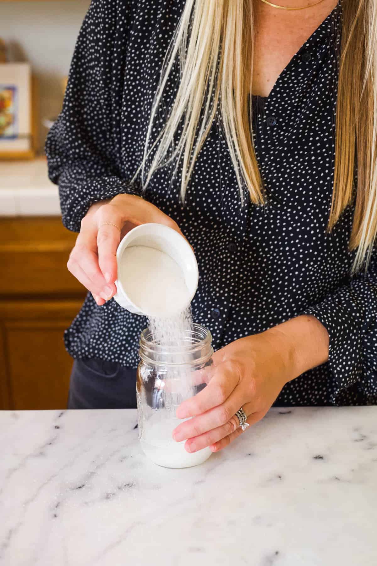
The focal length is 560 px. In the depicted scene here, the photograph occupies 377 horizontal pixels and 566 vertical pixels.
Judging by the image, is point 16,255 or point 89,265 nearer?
point 89,265

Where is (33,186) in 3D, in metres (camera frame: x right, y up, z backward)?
(-0.43, 0.27, -1.57)

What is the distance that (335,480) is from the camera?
0.59m

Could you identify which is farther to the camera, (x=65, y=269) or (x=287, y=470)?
(x=65, y=269)

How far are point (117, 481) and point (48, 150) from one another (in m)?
0.66

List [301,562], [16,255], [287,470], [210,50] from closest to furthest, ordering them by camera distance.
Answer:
[301,562]
[287,470]
[210,50]
[16,255]

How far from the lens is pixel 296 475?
1.96ft

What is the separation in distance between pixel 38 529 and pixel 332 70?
720 mm

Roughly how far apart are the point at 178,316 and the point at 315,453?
0.73 feet

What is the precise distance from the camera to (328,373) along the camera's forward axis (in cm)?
92

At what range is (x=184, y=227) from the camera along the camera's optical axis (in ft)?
2.94

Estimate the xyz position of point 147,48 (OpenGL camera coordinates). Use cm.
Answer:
(-7, 37, -89)

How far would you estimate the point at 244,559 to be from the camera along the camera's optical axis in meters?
0.48

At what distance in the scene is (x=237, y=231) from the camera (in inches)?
34.1

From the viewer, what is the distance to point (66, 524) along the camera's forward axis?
0.52m

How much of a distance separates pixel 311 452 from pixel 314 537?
14 cm

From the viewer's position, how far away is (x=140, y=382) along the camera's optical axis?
692 mm

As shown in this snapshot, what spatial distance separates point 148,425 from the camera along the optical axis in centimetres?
66

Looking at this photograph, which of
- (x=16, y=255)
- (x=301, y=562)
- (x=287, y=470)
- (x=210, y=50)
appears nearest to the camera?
(x=301, y=562)

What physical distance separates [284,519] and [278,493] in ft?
0.12

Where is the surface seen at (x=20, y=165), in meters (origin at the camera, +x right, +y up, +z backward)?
(-0.57, 0.39, -1.89)

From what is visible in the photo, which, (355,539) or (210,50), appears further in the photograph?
(210,50)

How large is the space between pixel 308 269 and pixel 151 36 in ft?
1.45
